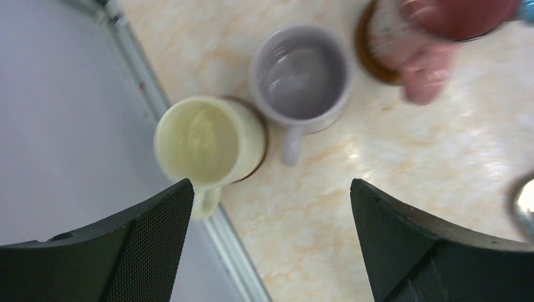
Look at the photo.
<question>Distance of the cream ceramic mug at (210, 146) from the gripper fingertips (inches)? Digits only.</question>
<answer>8.1</answer>
